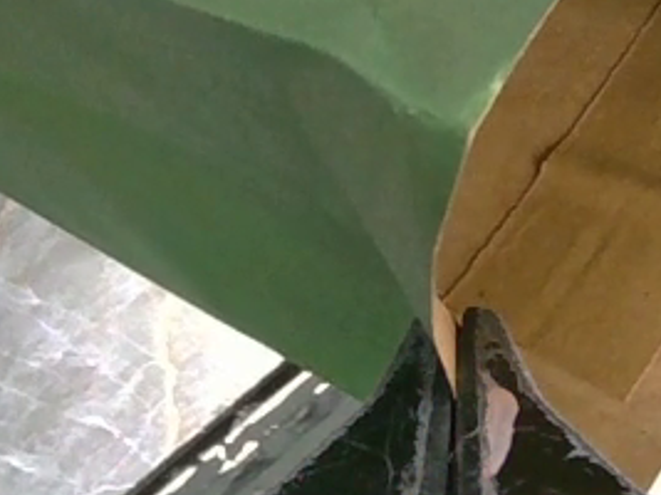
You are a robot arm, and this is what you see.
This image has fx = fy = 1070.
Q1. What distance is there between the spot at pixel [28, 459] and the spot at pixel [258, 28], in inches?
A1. It's about 11.1 inches.

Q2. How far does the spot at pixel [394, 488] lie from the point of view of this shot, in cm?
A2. 8.5 centimeters, roughly.

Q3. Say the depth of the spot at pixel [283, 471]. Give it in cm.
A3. I'd say 39.1 centimeters.

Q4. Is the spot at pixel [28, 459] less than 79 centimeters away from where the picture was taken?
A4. Yep

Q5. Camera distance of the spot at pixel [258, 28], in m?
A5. Around 0.096 meters.

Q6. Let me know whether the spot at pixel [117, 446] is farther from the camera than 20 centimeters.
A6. Yep

